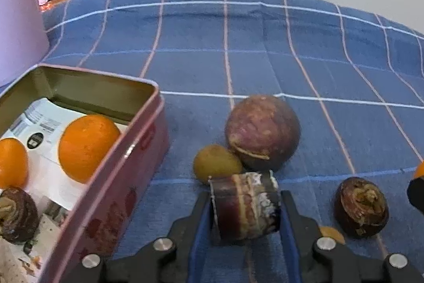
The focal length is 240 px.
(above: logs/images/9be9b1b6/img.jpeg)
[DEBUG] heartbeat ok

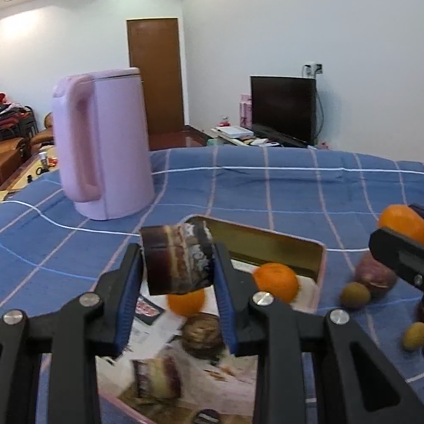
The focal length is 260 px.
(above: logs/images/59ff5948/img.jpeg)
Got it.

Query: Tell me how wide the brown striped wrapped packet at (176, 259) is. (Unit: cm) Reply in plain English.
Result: The estimated width of the brown striped wrapped packet at (176, 259) is 2.8 cm.
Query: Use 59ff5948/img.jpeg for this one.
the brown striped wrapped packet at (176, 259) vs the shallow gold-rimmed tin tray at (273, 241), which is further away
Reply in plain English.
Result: Of the brown striped wrapped packet at (176, 259) and the shallow gold-rimmed tin tray at (273, 241), the more distant from the viewpoint is the shallow gold-rimmed tin tray.
